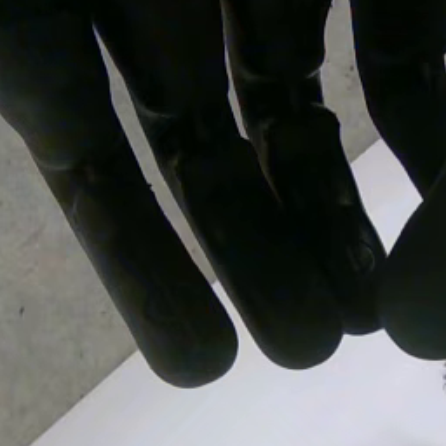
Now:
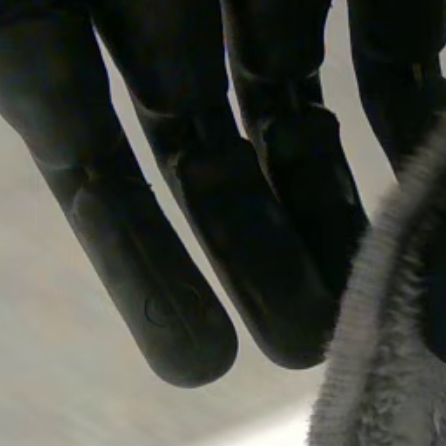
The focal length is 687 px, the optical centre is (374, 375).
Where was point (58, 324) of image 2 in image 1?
out of view
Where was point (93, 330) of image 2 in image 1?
out of view
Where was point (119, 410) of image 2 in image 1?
out of view
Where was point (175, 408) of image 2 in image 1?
[28, 380]
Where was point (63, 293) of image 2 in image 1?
out of view
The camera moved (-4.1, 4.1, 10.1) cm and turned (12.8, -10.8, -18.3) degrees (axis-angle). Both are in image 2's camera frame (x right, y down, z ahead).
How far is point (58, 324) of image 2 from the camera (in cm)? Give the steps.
In image 1: out of view, so can't triangulate
Estimated depth: about 55.9 cm
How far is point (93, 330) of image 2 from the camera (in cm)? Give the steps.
In image 1: out of view, so can't triangulate
Estimated depth: about 56.6 cm
